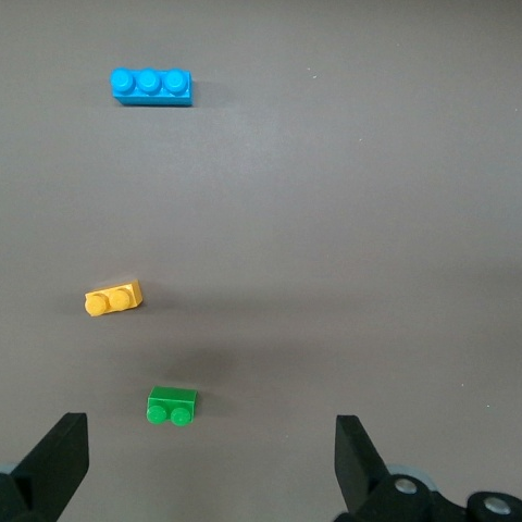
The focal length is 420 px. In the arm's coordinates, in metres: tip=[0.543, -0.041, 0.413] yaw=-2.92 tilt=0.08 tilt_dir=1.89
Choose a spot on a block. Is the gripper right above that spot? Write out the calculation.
Block: at (146, 86)
Where the gripper would land: (230, 260)
Offset right in the picture ≈ -0.095 m
Offset up in the picture ≈ 0.218 m
Picture right, in the arm's axes = (cos(yaw), sin(yaw)) = (cos(-2.92), sin(-2.92)) = (-0.976, -0.220)
Picture up, in the arm's axes = (-sin(yaw), cos(yaw)) = (0.220, -0.976)
Move = offset right * picture right + offset up * picture up = -0.095 * (-0.976, -0.220) + 0.218 * (0.220, -0.976) = (0.141, -0.192) m
New position = tip + move = (0.543, -0.041) + (0.141, -0.192) = (0.684, -0.233) m
Distance to move = sqrt(0.141^2 + (-0.192)^2) = 0.238 m
Lined up (within 0.02 m)? 0.238 >= 0.02, so no
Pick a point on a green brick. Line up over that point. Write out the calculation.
Green brick: at (173, 405)
Where the gripper would land: (230, 260)
Offset right in the picture ≈ -0.081 m
Offset up in the picture ≈ -0.188 m
Picture right, in the arm's axes = (cos(yaw), sin(yaw)) = (cos(-2.92), sin(-2.92)) = (-0.976, -0.220)
Picture up, in the arm's axes = (-sin(yaw), cos(yaw)) = (0.220, -0.976)
Move = offset right * picture right + offset up * picture up = -0.081 * (-0.976, -0.220) + (-0.188) * (0.220, -0.976) = (0.038, 0.201) m
New position = tip + move = (0.543, -0.041) + (0.038, 0.201) = (0.581, 0.160) m
Distance to move = sqrt(0.038^2 + 0.201^2) = 0.205 m
Lined up already (within 0.02 m)? 0.205 >= 0.02, so no
